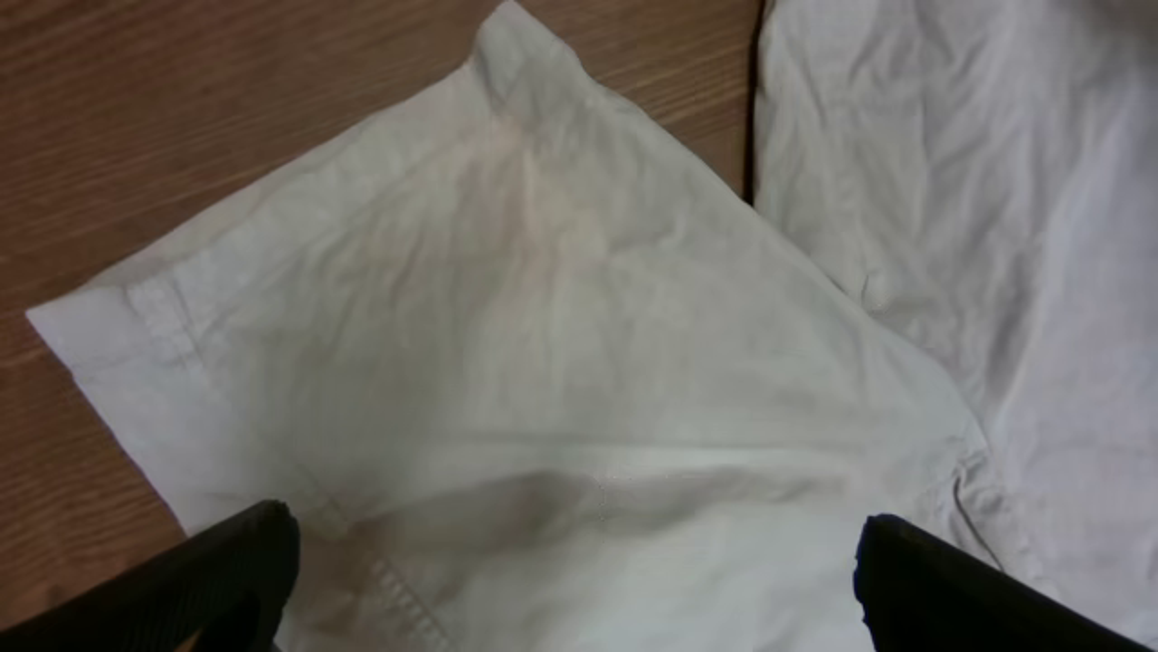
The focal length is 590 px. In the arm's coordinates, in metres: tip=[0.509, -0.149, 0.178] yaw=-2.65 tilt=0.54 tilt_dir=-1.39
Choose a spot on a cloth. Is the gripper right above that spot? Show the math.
Cloth: at (484, 343)
Going straight down, the gripper lands at: (505, 421)
Gap right in the picture ≈ -0.011 m
Gap up in the picture ≈ 0.037 m
Picture right, in the arm's axes = (cos(yaw), sin(yaw)) = (cos(-2.65), sin(-2.65)) = (-0.882, -0.472)
Picture up, in the arm's axes = (-sin(yaw), cos(yaw)) = (0.472, -0.882)
Move = gap right * picture right + gap up * picture up = -0.011 * (-0.882, -0.472) + 0.037 * (0.472, -0.882) = (0.027, -0.027) m
Target = tip + move = (0.509, -0.149) + (0.027, -0.027) = (0.536, -0.176) m
Length of the move = sqrt(0.027^2 + (-0.027)^2) = 0.038 m
Lined up (within 0.02 m)? 0.038 >= 0.02, so no
